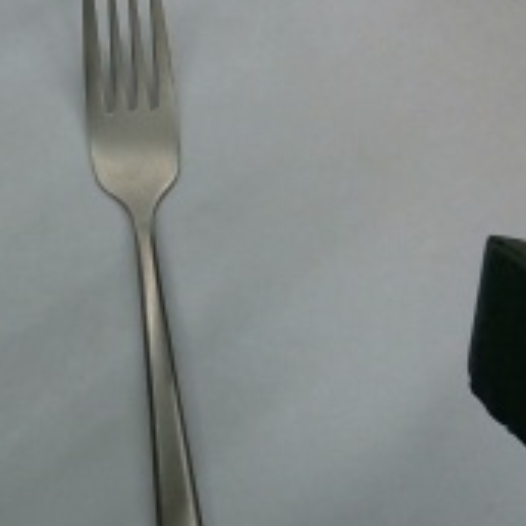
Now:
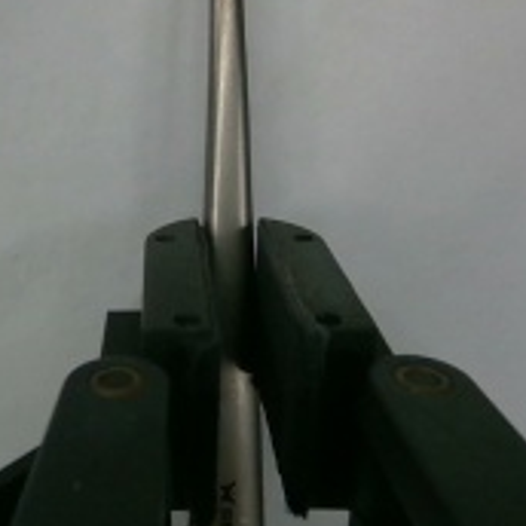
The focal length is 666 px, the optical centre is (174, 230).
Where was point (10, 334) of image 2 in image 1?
[64, 435]
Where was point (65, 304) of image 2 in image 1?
[109, 419]
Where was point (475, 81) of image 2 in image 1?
[426, 309]
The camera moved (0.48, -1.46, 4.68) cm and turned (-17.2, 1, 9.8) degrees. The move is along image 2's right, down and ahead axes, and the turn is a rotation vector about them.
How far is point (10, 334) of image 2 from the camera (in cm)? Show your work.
Same point in image 1: (64, 435)
Lens distortion: small
Without the rotation = (64, 435) rotated by (17.2, -1, -9.8) degrees = (76, 246)
Parallax in y = 246 − 334 = -88 px
Pixels from centre = 246 − 230 = 16 px
Depth = (focal length × move down − pixels from centre × move ahead) ÷ parallax = (666 × (-1.46) − 16 × 4.68) ÷ (-88) = (-972.36 − 74.88) ÷ (-88) = -1047.24 ÷ (-88) = 11.9 cm
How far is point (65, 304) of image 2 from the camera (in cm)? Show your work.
Same point in image 1: (109, 419)
Lens distortion: small
Without the rotation = (109, 419) rotated by (17.2, -1, -9.8) degrees = (115, 224)
Parallax in y = 224 − 304 = -80 px
Pixels from centre = 224 − 230 = -6 px
Depth = (focal length × move down − pixels from centre × move ahead) ÷ parallax = (666 × (-1.46) − (-6) × 4.68) ÷ (-80) = (-972.36 − (-28.08)) ÷ (-80) = -944.28 ÷ (-80) = 11.8 cm
